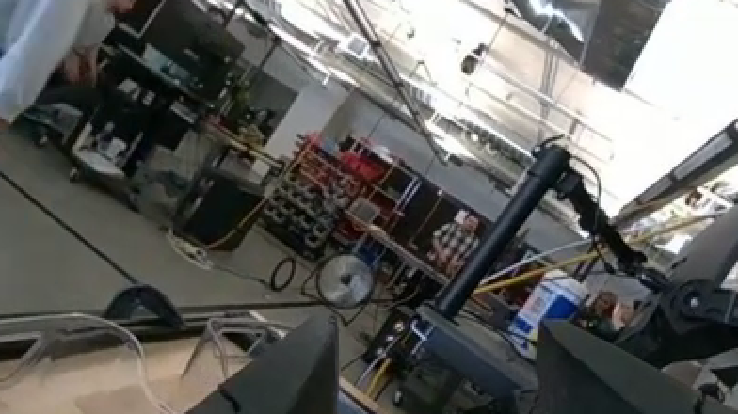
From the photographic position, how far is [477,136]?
15.267 feet

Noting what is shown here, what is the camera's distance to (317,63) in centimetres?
468.0

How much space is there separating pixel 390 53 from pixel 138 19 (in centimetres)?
179.9

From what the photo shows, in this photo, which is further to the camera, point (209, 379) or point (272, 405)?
point (209, 379)

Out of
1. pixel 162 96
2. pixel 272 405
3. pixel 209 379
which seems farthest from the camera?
pixel 162 96

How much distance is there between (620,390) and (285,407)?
0.138ft

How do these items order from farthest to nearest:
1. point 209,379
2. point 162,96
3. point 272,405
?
1. point 162,96
2. point 209,379
3. point 272,405

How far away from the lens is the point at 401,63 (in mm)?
4639

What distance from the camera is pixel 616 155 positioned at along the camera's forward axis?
4.431 meters

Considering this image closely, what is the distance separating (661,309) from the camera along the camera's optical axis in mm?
629

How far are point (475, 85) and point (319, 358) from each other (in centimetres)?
465.6

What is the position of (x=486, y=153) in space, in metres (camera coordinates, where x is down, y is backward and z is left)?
(-0.405, -4.655, -0.901)

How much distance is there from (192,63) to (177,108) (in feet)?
1.463

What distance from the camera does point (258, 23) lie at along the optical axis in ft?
15.299

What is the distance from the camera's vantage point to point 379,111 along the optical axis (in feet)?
15.388

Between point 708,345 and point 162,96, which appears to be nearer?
point 708,345

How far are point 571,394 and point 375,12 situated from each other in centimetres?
475.6

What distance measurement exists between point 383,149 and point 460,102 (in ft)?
2.225

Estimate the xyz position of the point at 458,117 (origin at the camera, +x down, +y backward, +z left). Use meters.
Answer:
(-0.670, -4.623, -0.678)

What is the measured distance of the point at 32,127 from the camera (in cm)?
387.9

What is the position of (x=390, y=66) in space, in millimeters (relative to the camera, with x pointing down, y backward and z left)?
(-1049, -4642, -167)

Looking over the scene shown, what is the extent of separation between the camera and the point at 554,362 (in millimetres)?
96
